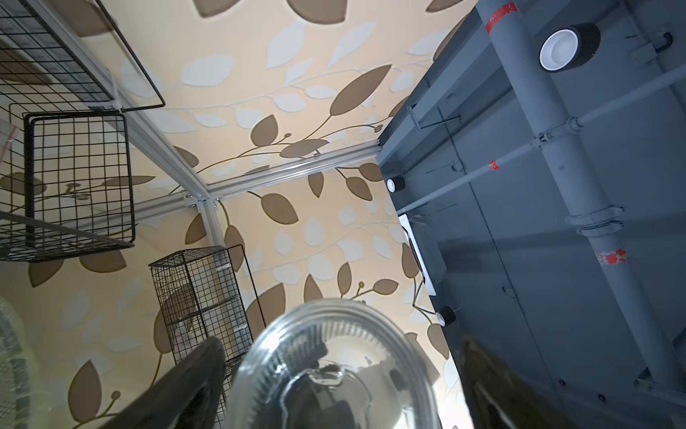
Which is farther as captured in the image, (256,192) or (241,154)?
(256,192)

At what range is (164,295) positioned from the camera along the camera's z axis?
548 millimetres

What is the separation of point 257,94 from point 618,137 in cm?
233.5

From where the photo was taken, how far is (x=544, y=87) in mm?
1287

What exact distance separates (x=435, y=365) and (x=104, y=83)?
2.875 ft

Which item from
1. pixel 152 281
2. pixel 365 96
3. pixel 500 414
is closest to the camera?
pixel 500 414

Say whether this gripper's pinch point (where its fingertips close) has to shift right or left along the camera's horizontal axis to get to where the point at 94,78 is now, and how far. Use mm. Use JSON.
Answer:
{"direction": "left", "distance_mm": 242}

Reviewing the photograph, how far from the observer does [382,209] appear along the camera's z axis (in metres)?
0.762

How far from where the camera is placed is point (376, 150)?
76.8cm

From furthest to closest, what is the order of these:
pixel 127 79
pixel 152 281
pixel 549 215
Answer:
pixel 549 215
pixel 152 281
pixel 127 79

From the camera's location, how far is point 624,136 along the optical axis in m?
1.566

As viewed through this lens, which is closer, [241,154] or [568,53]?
[241,154]

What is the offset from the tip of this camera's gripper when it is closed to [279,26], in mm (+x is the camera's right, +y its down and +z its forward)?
(-77, -267, 199)

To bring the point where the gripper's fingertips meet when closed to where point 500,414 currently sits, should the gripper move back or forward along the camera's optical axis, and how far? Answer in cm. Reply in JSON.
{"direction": "back", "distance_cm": 2.2}

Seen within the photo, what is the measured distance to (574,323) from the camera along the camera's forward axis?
7.331 ft

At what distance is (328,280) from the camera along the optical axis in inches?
26.56

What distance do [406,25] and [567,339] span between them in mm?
3188

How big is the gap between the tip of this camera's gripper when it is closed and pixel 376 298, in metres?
0.636

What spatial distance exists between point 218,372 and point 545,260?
10.056 feet

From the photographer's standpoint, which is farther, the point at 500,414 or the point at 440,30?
the point at 440,30

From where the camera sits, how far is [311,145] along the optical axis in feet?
2.083

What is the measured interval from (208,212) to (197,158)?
0.537 feet

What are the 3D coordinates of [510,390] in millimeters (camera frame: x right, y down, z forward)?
(48, 47, 68)

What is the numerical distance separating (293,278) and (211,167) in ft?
1.078

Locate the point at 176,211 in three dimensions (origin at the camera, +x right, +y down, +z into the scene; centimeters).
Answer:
(-42.6, -0.7, 61.6)

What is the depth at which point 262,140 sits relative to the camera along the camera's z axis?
520 millimetres

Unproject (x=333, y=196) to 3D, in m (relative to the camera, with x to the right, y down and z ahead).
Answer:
(-0.027, -0.050, 0.732)
